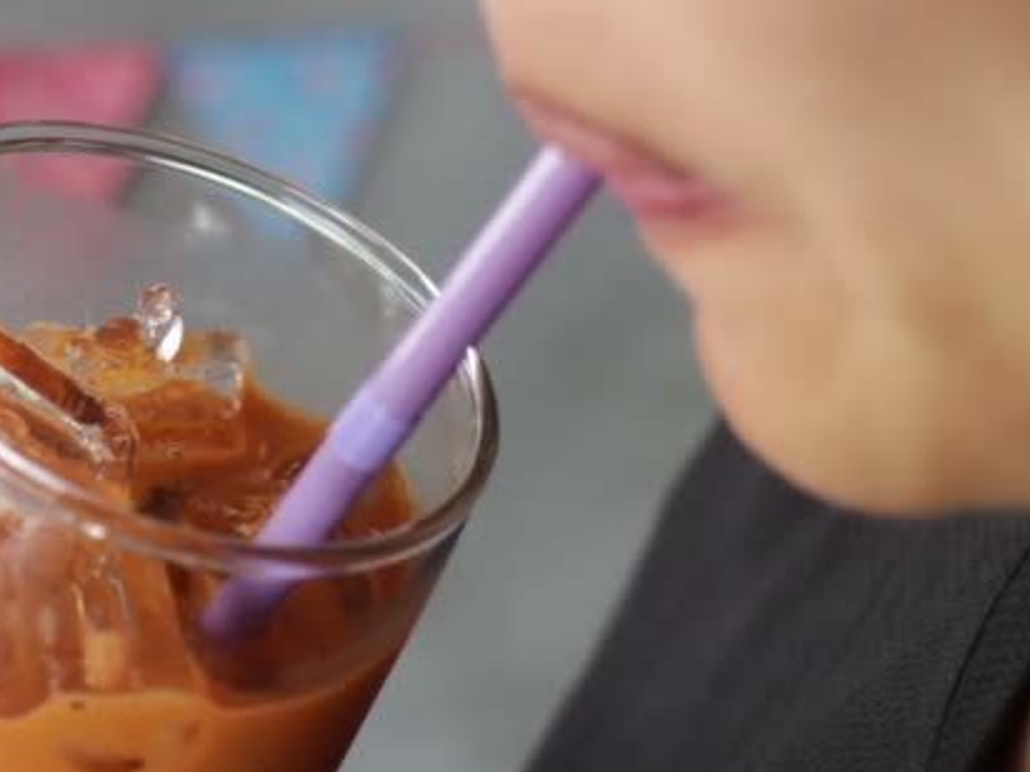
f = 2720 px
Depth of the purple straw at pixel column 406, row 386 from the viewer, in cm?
Approx. 31cm
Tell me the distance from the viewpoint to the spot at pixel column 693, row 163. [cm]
Approx. 26cm
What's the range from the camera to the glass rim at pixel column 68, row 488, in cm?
Approx. 30cm
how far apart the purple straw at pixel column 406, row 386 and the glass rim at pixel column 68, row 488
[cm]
Approx. 4cm
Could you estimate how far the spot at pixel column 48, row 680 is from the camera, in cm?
Approx. 31cm
